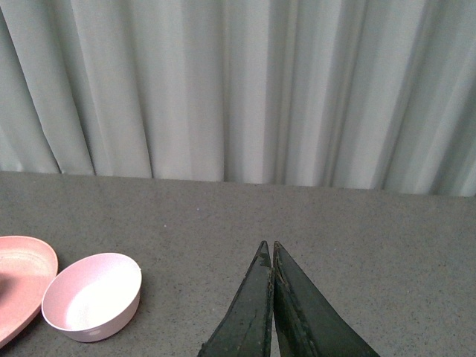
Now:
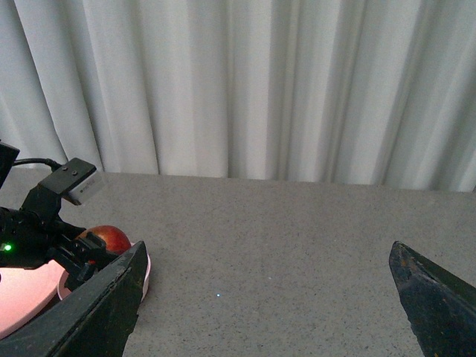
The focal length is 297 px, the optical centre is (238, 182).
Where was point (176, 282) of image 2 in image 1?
[169, 295]
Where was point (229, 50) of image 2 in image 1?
[225, 50]
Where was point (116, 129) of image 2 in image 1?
[107, 132]
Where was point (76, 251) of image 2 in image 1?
moved
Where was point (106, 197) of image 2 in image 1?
[97, 202]
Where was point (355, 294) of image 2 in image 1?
[357, 308]
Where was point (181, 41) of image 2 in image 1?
[175, 40]
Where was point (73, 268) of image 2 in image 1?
moved
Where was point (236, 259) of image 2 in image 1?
[232, 270]
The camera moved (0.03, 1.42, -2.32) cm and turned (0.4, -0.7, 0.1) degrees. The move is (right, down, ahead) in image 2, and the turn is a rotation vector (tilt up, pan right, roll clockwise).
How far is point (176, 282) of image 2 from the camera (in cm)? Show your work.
Match in image 1: (169, 295)
Lens distortion: small
Without the rotation = (169, 295) rotated by (-0.4, 0.7, -0.1) degrees = (173, 297)
Disparity in y = 297 - 282 = 15 px
Pixels from centre = 297 - 182 = 115 px
Depth = (focal length * move down - pixels from centre * move ahead) / disparity = (297 * 1.42 - 115 * (-2.32)) / 15 = (421.74 - (-266.8)) / 15 = 688.54 / 15 = 45.9 cm
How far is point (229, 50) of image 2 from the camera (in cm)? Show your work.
Match in image 1: (225, 50)
Lens distortion: small
Without the rotation = (225, 50) rotated by (-0.4, 0.7, -0.1) degrees = (228, 53)
Disparity in y = 53 - 50 = 3 px, too small to triangulate
Depth ≈ 60.8 cm
